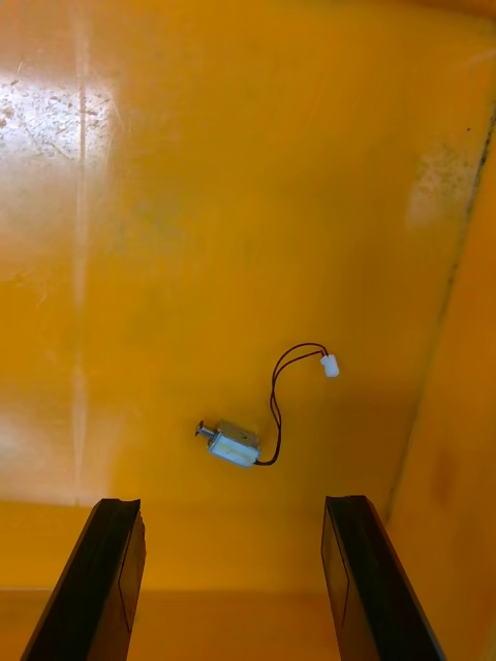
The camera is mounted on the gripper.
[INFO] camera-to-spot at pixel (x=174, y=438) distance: 180 mm
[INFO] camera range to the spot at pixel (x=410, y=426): 189 mm
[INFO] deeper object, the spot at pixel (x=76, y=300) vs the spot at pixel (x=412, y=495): the spot at pixel (x=412, y=495)
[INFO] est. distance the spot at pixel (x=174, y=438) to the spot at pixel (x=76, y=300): 73 mm
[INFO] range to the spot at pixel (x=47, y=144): 143 mm
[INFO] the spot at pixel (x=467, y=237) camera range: 165 mm
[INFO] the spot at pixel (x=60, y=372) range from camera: 167 mm
